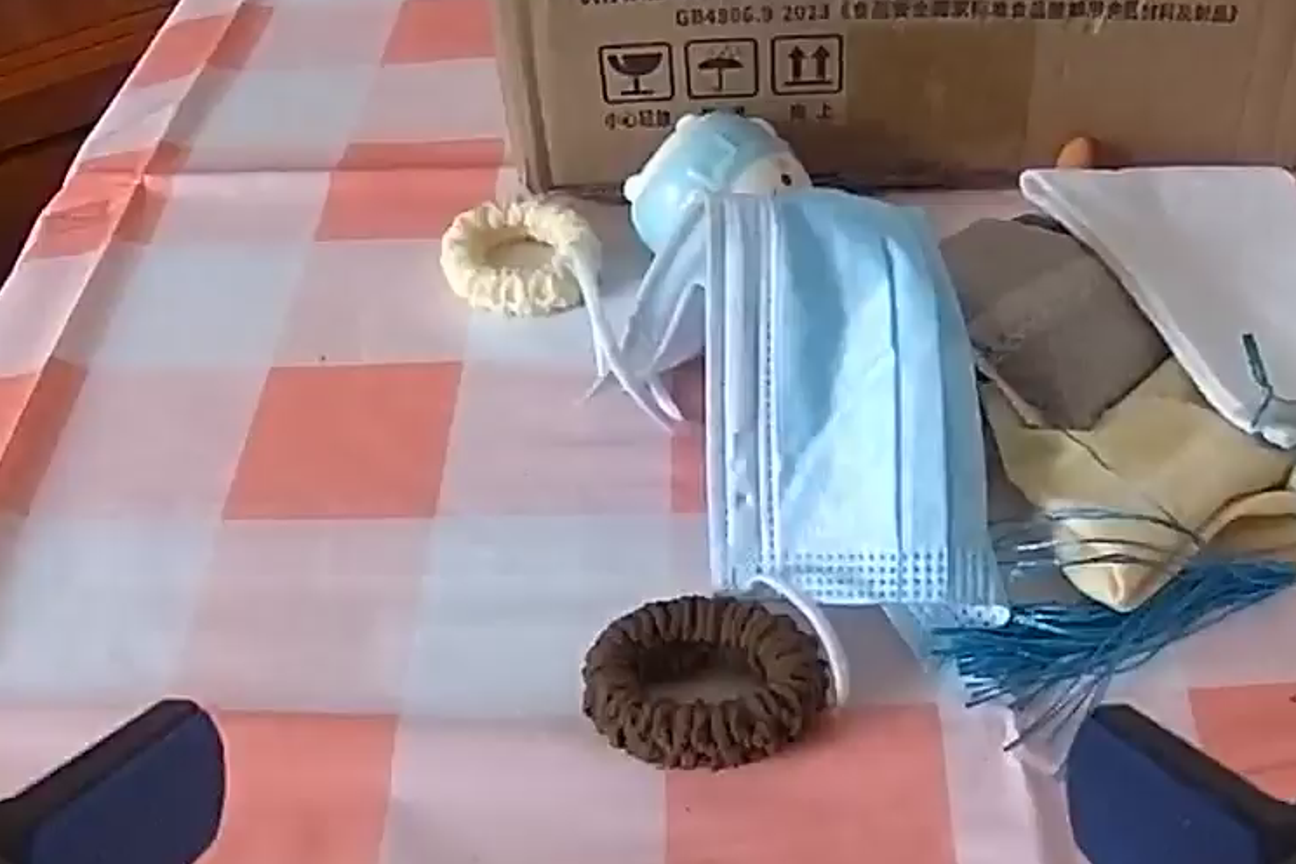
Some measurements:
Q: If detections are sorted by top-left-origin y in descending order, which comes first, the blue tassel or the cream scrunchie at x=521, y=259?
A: the blue tassel
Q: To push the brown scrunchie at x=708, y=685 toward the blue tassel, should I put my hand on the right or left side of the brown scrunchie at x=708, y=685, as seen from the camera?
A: left
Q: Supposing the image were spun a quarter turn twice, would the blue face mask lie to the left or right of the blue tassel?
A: right
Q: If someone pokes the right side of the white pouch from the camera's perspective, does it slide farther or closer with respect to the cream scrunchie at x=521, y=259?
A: closer
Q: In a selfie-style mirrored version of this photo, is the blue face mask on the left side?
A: yes
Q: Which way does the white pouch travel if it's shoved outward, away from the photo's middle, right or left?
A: right
